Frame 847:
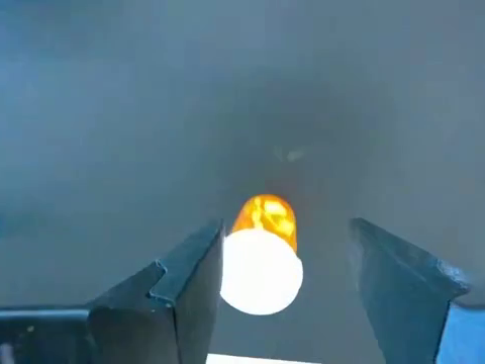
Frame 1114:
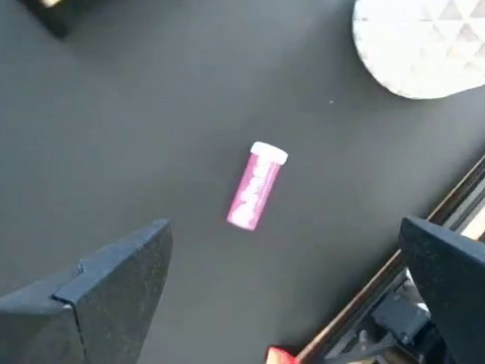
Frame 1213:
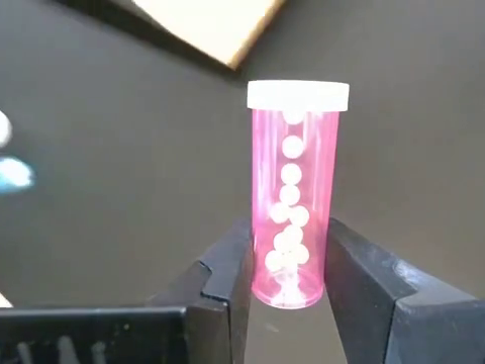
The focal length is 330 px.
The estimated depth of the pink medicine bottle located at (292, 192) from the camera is 8.9 cm.
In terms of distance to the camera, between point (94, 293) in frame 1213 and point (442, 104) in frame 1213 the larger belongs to point (94, 293) in frame 1213.
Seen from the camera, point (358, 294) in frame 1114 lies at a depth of 28.7 cm.
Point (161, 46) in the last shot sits 25.1 cm from the camera.
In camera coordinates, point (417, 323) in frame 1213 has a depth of 5.0 cm.
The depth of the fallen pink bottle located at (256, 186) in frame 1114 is 25.0 cm.
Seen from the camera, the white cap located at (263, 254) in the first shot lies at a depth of 16.6 cm.
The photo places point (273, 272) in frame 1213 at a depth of 9.4 cm.
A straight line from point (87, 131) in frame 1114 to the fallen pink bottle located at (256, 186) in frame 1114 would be 12.9 cm long.
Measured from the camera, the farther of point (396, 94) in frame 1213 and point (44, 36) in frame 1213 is point (44, 36) in frame 1213.
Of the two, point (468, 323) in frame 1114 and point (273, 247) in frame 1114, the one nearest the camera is point (468, 323) in frame 1114.
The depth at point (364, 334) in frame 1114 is 26.4 cm.
